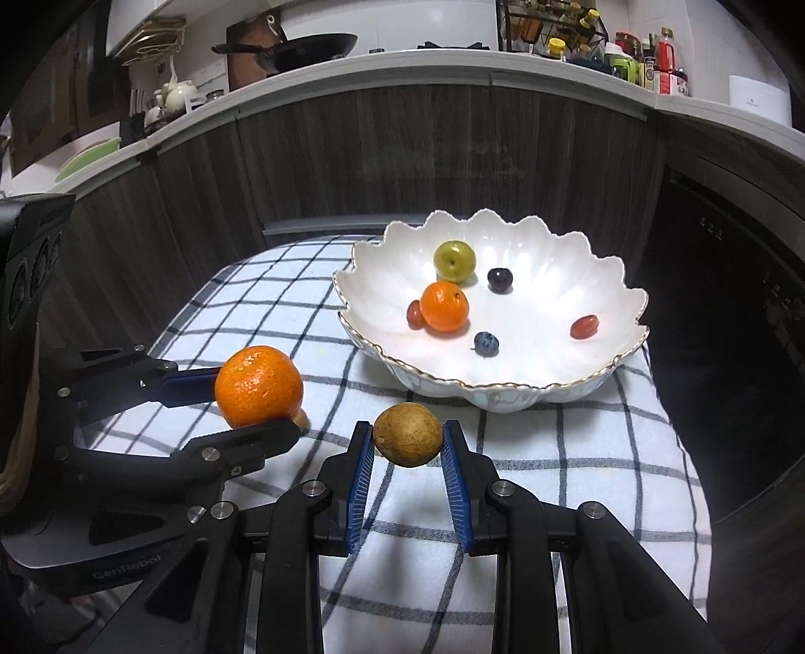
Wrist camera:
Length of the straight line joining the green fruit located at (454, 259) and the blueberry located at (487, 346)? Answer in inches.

4.6 inches

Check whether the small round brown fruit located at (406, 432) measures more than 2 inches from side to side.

no

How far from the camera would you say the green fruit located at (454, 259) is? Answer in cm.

32.4 centimetres

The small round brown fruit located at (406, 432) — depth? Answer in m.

0.106 metres

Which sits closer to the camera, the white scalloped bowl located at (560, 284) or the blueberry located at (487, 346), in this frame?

the blueberry

